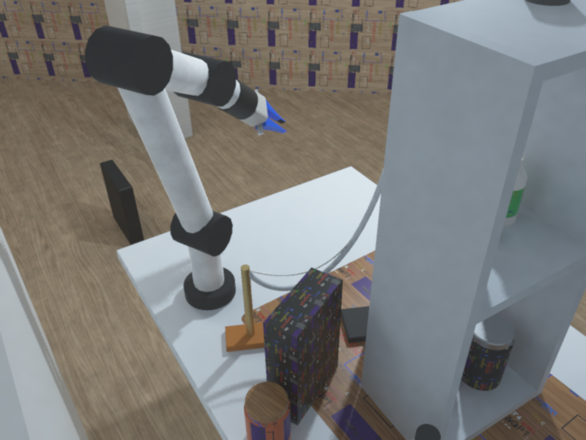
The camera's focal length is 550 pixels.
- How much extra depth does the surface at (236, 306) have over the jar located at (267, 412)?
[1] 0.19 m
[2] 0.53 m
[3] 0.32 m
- 3
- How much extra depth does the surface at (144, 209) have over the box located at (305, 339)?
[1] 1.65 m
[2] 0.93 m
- 1
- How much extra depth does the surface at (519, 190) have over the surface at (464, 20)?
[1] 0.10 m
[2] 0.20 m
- 2
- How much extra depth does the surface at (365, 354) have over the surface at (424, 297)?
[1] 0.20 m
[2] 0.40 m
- 1
